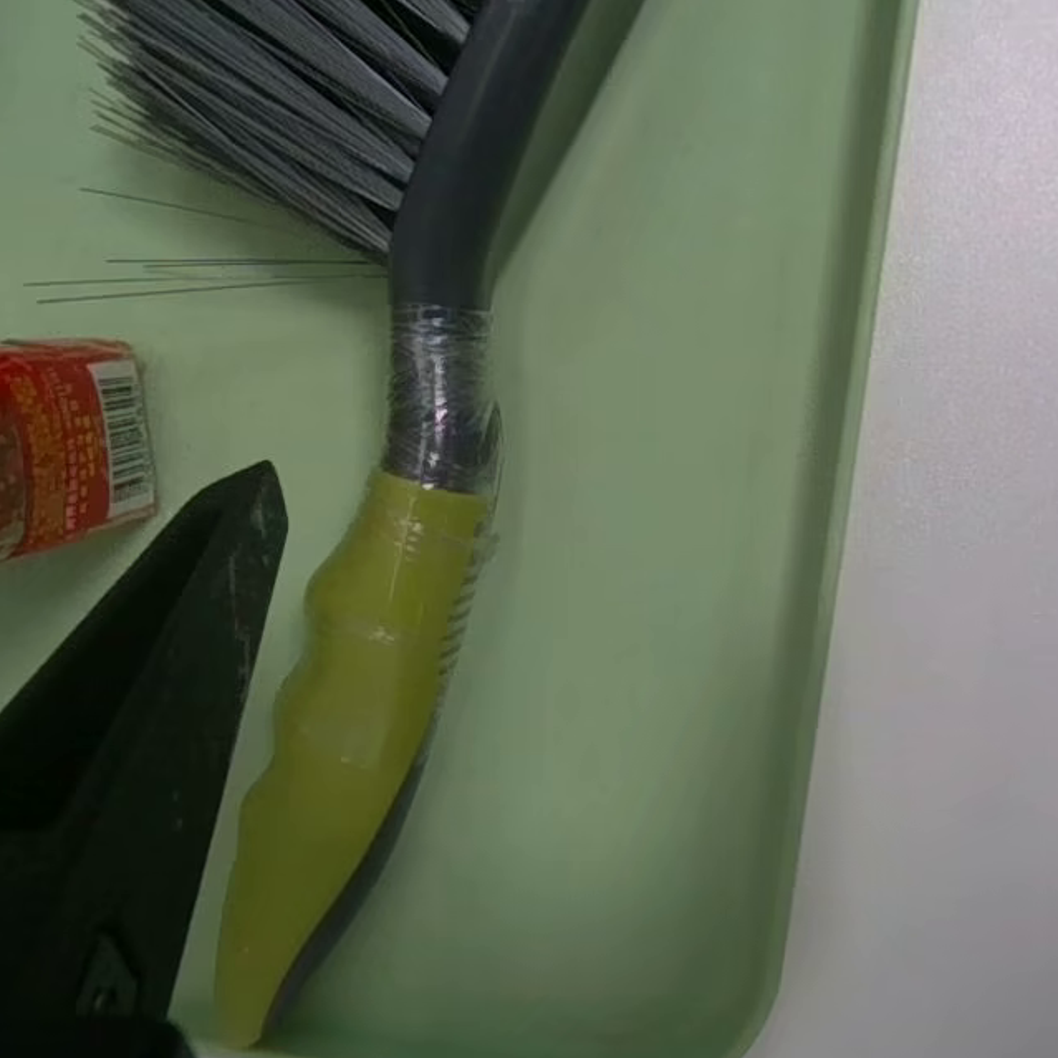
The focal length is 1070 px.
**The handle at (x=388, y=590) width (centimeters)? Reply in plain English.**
For the handle at (x=388, y=590), the width is 2.4 cm.

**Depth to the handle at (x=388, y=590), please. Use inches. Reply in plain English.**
From the viewpoint of this photo, the handle at (x=388, y=590) is 7.1 in away.

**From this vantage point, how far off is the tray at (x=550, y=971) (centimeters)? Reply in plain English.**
Looking through the camera, the tray at (x=550, y=971) is about 21.4 cm away.

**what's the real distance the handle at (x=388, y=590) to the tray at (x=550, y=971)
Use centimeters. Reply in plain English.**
The handle at (x=388, y=590) and the tray at (x=550, y=971) are 9.0 cm apart.

